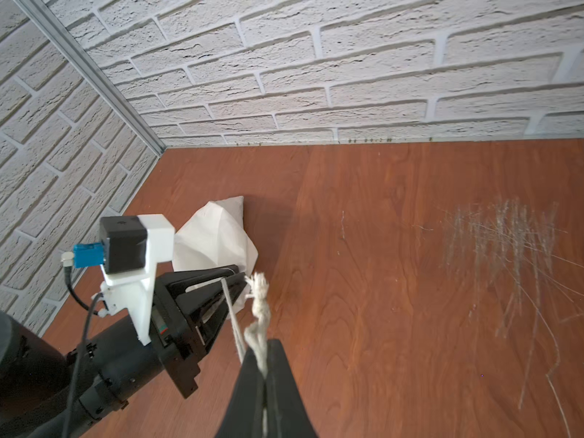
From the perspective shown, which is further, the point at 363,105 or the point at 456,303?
the point at 363,105

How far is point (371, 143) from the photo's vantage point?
0.537m

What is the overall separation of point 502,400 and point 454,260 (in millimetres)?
146

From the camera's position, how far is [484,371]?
0.975ft

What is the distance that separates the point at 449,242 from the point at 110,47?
2.605 ft

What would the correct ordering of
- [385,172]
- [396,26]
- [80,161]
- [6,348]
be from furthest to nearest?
1. [80,161]
2. [385,172]
3. [396,26]
4. [6,348]

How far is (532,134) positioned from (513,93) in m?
0.079

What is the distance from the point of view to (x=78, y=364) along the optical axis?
0.172 m

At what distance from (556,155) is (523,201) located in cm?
9.0

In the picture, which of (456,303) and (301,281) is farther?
(301,281)

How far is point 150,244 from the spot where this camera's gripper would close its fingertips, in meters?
0.124

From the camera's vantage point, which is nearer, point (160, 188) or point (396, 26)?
point (396, 26)

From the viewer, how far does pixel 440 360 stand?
12.25 inches

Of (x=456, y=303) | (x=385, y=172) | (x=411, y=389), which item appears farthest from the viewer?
(x=385, y=172)

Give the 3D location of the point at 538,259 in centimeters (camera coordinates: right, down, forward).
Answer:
(30.1, 4.6, 33.7)

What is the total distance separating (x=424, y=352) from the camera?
1.047ft

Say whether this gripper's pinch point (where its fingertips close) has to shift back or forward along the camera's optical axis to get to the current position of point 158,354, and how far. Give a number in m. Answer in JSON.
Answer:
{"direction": "forward", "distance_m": 0.089}

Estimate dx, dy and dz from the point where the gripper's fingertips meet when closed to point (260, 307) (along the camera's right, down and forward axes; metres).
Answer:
(-0.005, -0.013, 0.012)

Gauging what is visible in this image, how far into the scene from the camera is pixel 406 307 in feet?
1.144

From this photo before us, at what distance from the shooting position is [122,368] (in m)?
0.186

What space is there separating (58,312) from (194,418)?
46.7 cm

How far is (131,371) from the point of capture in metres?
0.189

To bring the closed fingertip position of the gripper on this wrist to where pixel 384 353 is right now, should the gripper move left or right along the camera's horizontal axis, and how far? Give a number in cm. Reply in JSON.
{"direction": "right", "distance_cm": 12.5}

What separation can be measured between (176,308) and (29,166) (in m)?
0.639

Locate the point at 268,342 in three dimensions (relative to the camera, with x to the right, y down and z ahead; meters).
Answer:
(-0.009, 0.043, 0.092)

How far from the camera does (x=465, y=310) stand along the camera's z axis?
331mm

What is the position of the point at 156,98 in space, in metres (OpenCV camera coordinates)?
(-0.366, -0.304, 0.621)
